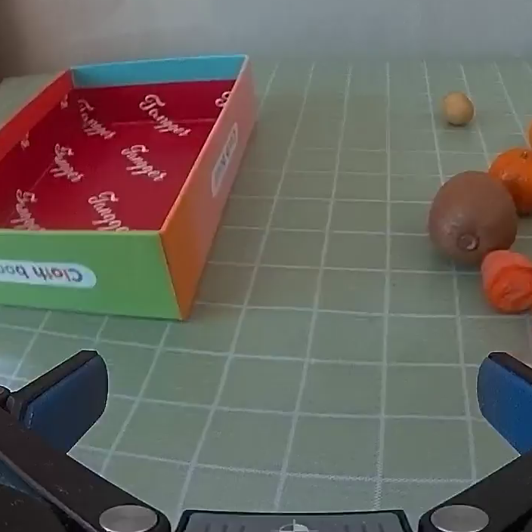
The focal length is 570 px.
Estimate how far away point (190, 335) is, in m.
0.279
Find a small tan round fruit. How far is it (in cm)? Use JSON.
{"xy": [456, 106], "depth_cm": 42.9}
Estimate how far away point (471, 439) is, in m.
0.216
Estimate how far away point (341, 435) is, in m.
0.225
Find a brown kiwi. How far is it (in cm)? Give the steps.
Location: (473, 214)
Edge pixels: (450, 178), (489, 252)
Size in the image = sqrt((489 - 450)^2 + (252 - 178)^2) = 84 px
True size: about 4.6 cm
Depth = focal length * true size / size in the image = 570 * 4.6 / 84 = 31.2 cm
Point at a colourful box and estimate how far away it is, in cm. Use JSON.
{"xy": [91, 205], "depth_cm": 38.0}
